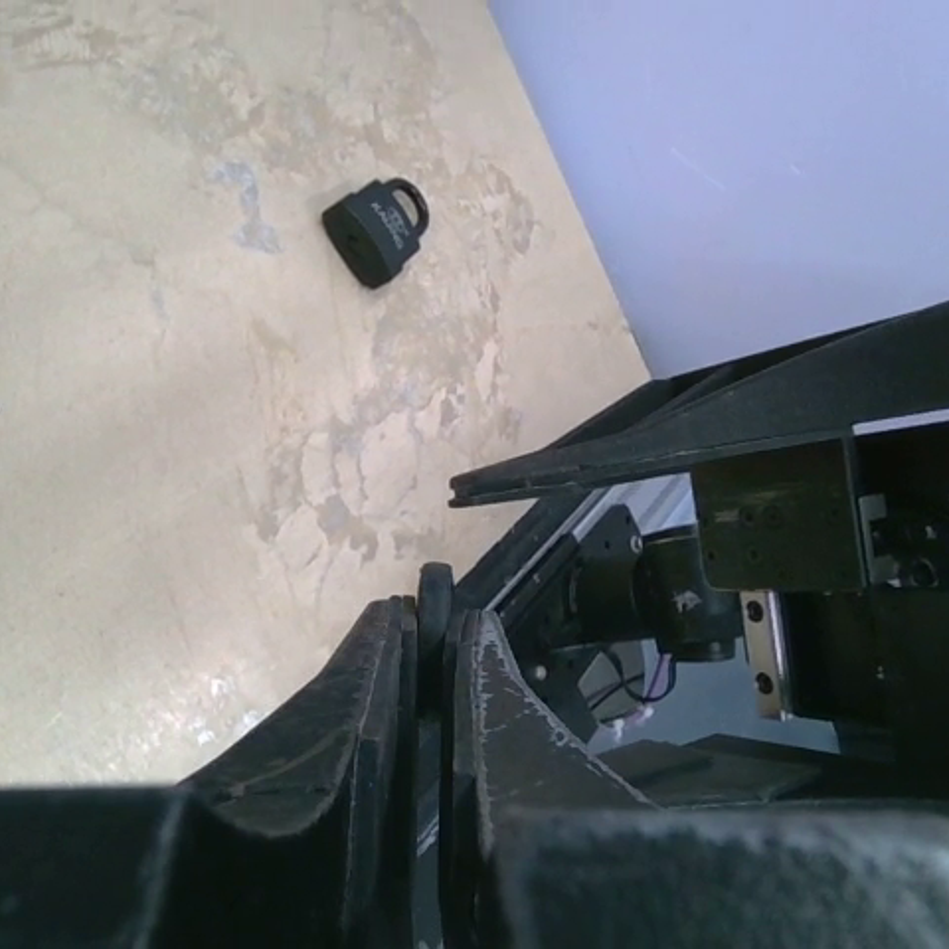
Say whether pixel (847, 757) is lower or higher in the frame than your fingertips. lower
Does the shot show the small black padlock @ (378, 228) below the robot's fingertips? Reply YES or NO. NO
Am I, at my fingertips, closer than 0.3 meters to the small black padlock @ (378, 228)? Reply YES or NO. NO
